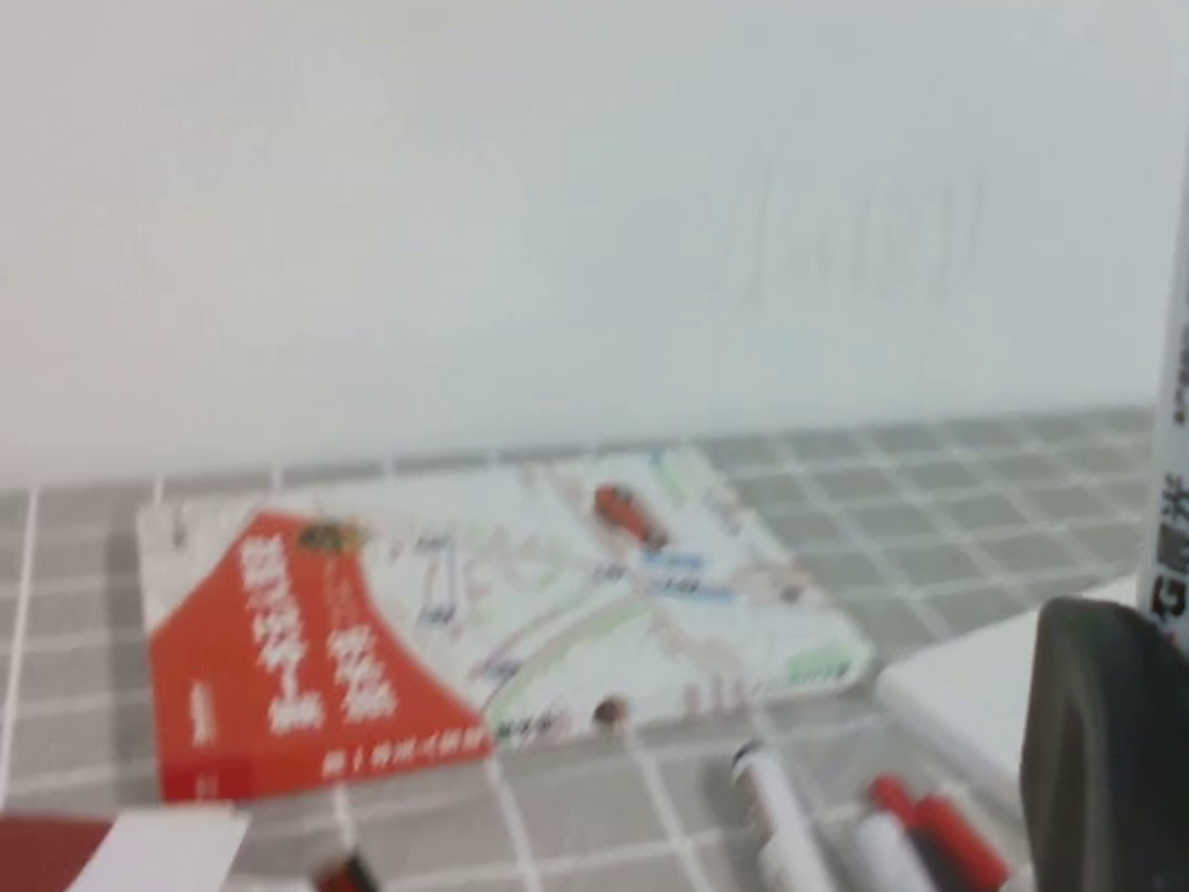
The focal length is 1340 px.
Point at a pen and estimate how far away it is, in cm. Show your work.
Position in the image: (790, 859)
Edge pixels: (756, 854), (809, 832)
Apparent size = sqrt((809 - 756)^2 + (854 - 832)^2) = 57 px
Actual size ≈ 1.7 cm
Depth = focal length * actual size / apparent size = 1340 * 1.7 / 57 = 40.0 cm
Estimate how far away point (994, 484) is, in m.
0.665
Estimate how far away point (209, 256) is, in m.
0.574
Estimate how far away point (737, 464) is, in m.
0.661
